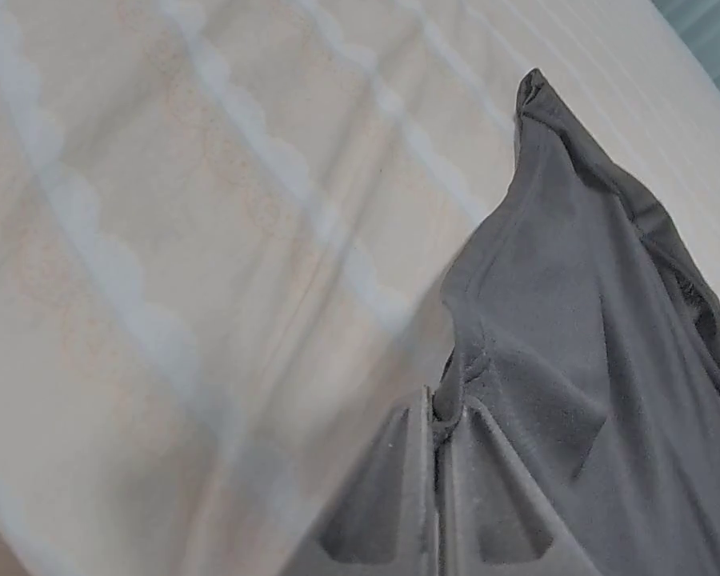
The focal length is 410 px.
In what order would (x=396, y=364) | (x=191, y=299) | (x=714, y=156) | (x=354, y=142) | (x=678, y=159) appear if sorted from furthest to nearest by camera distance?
(x=714, y=156)
(x=678, y=159)
(x=354, y=142)
(x=396, y=364)
(x=191, y=299)

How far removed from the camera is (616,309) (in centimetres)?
20.3

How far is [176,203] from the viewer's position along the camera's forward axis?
0.143 meters

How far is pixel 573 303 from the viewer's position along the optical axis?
0.604 feet

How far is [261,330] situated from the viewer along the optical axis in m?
0.145

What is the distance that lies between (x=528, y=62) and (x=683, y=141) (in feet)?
1.055

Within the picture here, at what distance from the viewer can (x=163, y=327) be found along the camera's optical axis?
13.2 cm

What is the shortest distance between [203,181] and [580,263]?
0.178 meters

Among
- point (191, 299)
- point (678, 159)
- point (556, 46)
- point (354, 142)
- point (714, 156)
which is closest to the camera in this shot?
point (191, 299)

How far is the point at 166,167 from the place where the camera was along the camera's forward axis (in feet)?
0.475

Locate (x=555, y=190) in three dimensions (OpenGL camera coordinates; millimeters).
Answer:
(115, 55, -222)

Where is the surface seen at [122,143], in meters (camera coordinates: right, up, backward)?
(-0.089, 0.048, -0.139)

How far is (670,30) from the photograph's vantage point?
771mm

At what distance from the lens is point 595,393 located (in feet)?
0.571

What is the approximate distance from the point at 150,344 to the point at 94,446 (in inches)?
1.39

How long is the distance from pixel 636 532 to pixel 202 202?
0.235 metres

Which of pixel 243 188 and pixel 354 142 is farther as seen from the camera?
pixel 354 142

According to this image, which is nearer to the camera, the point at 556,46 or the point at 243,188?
the point at 243,188

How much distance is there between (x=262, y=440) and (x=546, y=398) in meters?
0.104

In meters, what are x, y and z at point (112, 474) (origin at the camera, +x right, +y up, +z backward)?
(-0.074, -0.057, -0.116)

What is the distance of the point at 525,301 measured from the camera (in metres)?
0.176

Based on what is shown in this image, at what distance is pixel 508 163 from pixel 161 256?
192mm
